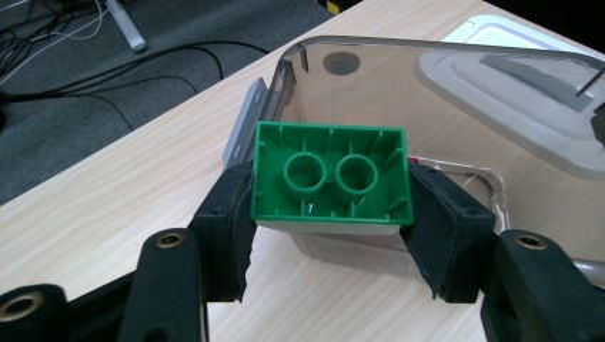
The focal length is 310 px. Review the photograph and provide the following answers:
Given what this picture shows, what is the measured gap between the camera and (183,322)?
4.8 centimetres

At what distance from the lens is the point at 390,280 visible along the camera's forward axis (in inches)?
10.63

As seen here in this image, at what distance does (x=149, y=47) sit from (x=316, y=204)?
169.1cm

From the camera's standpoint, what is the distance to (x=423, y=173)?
93 mm

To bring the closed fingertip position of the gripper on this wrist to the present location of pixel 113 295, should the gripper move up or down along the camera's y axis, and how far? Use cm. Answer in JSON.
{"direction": "down", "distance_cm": 1.9}

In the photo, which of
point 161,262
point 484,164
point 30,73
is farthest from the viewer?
point 30,73

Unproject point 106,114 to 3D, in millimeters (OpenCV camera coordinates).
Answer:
(-817, -235, 1281)

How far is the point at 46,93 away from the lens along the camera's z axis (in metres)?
1.374

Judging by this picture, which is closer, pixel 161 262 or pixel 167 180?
pixel 161 262

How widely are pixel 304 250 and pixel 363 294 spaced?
6.4 cm

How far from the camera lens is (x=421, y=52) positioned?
23.5 cm

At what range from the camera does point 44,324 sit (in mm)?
52

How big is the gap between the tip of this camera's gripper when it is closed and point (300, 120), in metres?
0.175

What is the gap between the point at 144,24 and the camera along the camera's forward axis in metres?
1.590

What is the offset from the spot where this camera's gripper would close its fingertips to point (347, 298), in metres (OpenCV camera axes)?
(0.029, 0.102, 0.151)

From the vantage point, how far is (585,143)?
0.741 feet

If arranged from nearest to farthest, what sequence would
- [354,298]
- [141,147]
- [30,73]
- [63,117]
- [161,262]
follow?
[161,262] → [354,298] → [141,147] → [63,117] → [30,73]

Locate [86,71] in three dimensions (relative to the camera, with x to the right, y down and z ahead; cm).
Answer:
(-100.7, -46.3, 143.2)

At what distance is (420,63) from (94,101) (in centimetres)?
148.1

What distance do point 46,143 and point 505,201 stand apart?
1.538 m

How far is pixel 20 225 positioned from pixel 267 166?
370mm

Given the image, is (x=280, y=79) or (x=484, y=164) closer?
(x=280, y=79)

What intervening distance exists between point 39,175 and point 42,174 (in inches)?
0.43

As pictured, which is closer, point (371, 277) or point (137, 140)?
point (371, 277)

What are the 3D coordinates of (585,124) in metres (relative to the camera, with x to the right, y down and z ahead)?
(0.206, -0.034, 0.224)

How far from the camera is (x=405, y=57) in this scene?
0.792 ft

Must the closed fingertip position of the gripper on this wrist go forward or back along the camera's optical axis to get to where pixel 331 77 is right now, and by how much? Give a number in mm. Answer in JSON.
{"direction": "forward", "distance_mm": 152}
